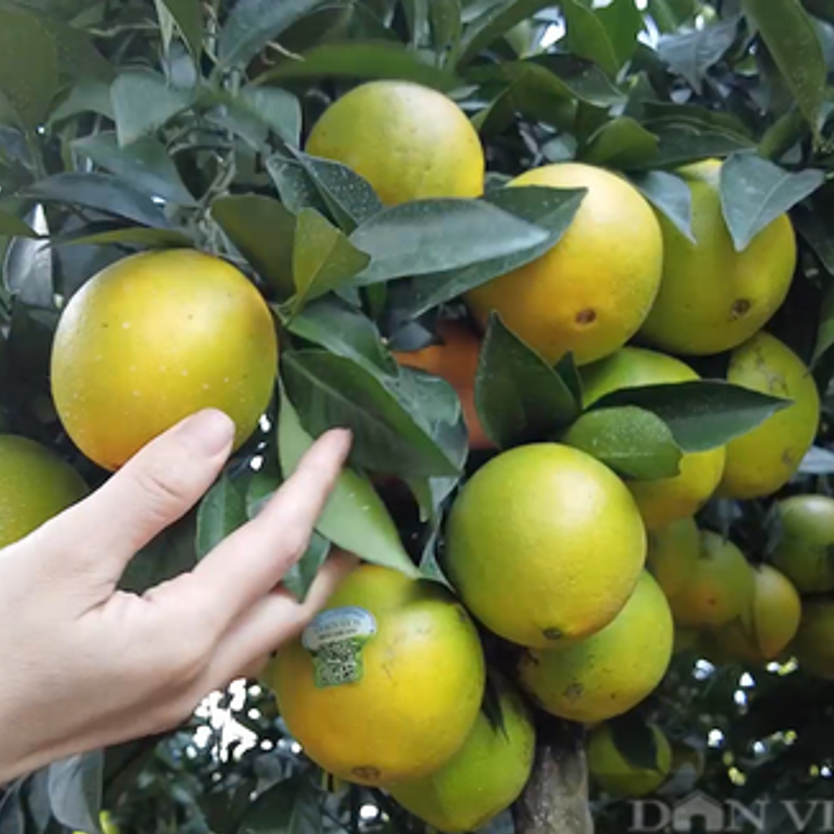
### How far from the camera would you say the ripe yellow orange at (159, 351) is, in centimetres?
47.1

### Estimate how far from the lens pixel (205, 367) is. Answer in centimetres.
47.8

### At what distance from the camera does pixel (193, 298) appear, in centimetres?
47.7

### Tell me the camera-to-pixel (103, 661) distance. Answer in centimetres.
45.4

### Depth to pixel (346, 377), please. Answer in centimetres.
47.6

